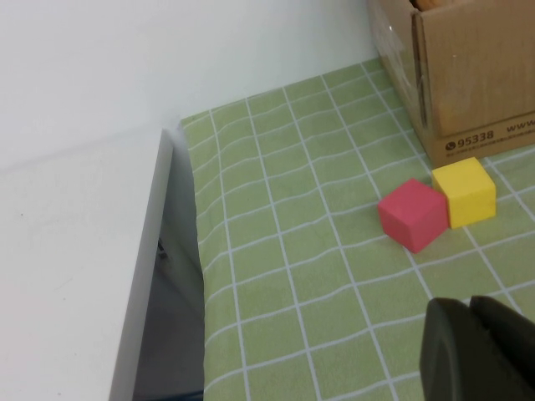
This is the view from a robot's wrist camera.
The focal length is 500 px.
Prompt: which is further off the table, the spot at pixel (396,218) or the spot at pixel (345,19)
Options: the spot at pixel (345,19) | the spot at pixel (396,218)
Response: the spot at pixel (345,19)

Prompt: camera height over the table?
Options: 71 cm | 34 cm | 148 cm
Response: 34 cm

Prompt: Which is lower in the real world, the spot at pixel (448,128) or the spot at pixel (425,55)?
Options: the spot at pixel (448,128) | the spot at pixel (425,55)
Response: the spot at pixel (448,128)

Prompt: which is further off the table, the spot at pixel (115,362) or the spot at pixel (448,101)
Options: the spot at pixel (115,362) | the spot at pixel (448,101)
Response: the spot at pixel (448,101)

